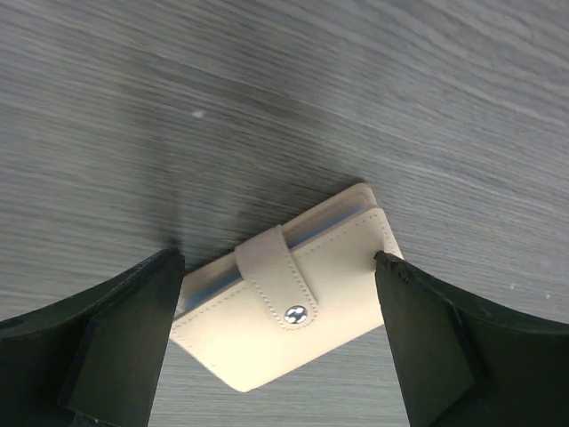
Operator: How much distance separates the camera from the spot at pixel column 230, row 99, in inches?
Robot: 4.9 inches
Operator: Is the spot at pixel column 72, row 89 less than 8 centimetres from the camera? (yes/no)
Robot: no
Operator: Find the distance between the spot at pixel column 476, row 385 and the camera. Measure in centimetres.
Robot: 7.2 centimetres
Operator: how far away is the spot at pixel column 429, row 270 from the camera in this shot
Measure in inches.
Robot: 7.5 inches
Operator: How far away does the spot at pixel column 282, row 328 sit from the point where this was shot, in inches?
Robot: 6.3 inches
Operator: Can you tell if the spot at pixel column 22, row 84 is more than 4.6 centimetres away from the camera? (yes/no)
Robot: yes
